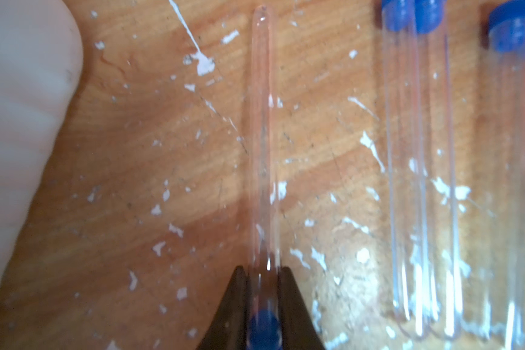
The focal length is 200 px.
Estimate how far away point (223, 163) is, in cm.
10.3
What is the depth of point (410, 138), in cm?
10.6
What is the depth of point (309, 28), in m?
0.11
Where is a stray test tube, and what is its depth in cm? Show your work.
Location: (445, 308)
Opposite edges: (423, 163), (454, 161)
Apparent size = sqrt((454 - 423)**2 + (163 - 161)**2) = 31 px
Real size ~ 1.6 cm
Distance from the camera = focal length * real size / apparent size = 200 * 1.6 / 31 = 10.3 cm
